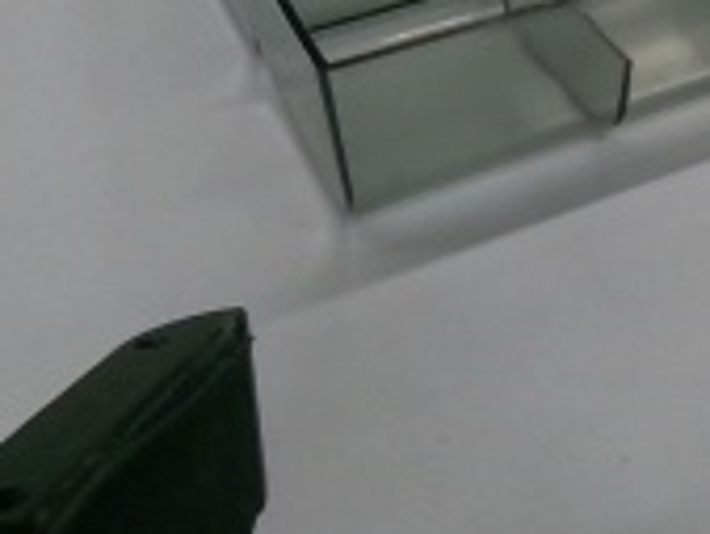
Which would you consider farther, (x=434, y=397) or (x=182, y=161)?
(x=182, y=161)

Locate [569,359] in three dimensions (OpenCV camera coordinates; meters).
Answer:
(0.040, 0.017, 0.164)

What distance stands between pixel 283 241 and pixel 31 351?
0.164 ft

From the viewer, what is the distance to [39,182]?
21.3 centimetres

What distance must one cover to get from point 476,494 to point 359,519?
2.0cm

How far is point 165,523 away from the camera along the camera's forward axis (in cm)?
7.8

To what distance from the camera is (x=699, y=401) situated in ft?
0.51

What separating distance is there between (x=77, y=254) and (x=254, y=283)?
37 mm

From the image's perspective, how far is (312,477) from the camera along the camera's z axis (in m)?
0.16

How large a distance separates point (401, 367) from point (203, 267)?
0.05 m

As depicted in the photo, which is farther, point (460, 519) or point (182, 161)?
point (182, 161)

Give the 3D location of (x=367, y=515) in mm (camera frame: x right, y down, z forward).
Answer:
(3, 41, 150)

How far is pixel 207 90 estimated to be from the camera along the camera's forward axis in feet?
0.75

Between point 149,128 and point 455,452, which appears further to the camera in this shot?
point 149,128

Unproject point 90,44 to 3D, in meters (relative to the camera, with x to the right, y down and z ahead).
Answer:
(-0.063, -0.055, 0.245)

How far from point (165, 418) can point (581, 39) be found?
125 mm

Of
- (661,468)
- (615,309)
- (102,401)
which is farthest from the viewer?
(615,309)

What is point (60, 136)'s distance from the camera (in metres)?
0.22

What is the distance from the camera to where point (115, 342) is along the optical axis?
0.595 feet

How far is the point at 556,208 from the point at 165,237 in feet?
0.27

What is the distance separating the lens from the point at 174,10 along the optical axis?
252mm

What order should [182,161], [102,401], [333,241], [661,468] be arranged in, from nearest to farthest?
[102,401] → [661,468] → [333,241] → [182,161]

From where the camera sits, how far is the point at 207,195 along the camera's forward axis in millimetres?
205
